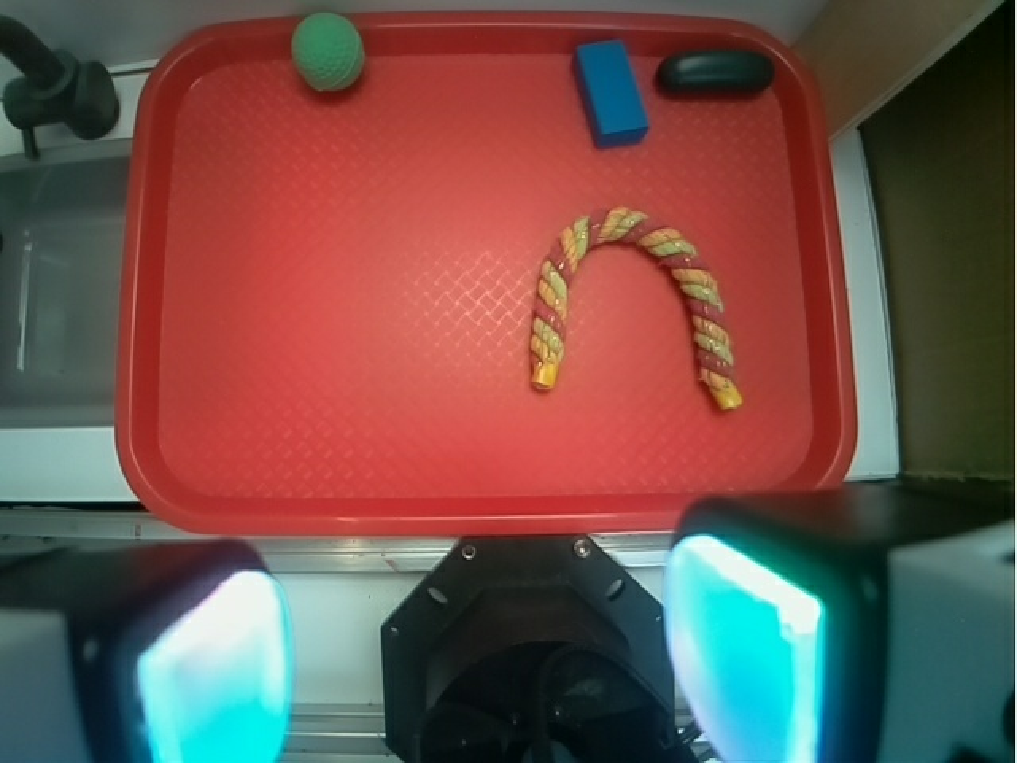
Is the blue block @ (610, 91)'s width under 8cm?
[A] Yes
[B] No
A
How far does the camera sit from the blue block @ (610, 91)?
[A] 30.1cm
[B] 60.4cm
A
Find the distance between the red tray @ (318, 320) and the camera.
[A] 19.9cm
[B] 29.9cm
B
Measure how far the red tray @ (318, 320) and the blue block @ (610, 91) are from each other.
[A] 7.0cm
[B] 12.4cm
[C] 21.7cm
C
